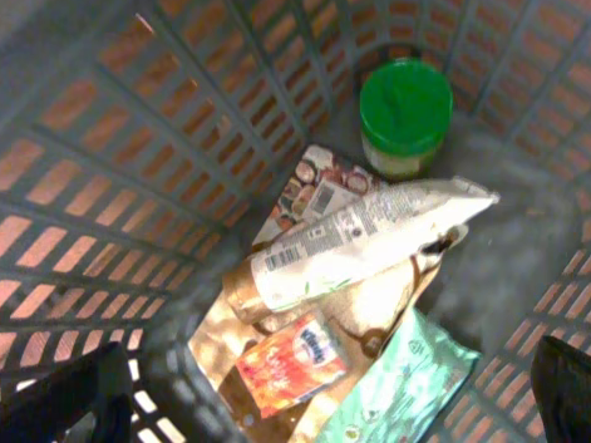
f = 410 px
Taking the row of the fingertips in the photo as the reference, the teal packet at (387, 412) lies below it.
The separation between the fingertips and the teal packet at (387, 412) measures 8.2 inches.
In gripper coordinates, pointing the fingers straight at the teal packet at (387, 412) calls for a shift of 1.4 inches to the right and 6.6 inches down.
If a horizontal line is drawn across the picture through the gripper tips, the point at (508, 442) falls below it.
